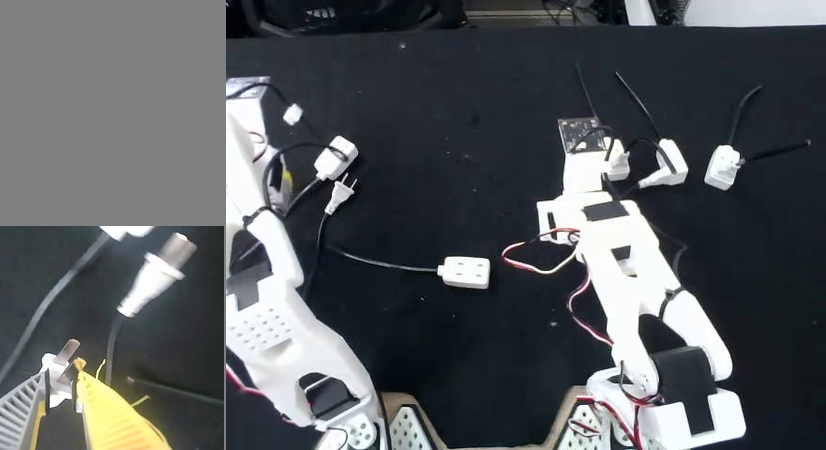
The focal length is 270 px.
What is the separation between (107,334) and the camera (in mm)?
168

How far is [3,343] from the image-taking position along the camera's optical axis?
0.16m

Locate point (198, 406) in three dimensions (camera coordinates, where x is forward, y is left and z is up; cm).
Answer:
(19.7, -6.0, -4.8)

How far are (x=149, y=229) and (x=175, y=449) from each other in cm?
15.6

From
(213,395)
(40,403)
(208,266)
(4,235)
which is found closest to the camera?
(40,403)

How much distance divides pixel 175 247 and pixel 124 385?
9.1 centimetres

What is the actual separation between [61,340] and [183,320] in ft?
0.25

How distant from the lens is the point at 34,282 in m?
0.15

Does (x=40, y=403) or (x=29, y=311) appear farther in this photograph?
(x=29, y=311)

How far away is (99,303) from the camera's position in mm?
161

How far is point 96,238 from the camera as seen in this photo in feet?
0.48

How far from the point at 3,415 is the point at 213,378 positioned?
0.14 meters

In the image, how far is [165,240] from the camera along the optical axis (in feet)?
0.50

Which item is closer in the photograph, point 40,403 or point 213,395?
point 40,403

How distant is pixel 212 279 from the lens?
165mm

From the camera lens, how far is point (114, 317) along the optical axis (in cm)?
16.5

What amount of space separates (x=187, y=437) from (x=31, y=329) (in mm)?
139

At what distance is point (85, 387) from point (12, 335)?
6.7 centimetres

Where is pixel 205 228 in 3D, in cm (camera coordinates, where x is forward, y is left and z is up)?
(15.4, -5.0, 5.9)

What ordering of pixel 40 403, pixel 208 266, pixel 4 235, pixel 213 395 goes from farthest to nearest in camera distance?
1. pixel 213 395
2. pixel 208 266
3. pixel 4 235
4. pixel 40 403

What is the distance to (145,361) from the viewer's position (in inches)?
7.06

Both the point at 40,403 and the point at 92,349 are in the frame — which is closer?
the point at 40,403

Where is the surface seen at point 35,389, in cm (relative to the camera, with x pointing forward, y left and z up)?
(11.0, 3.2, -2.2)
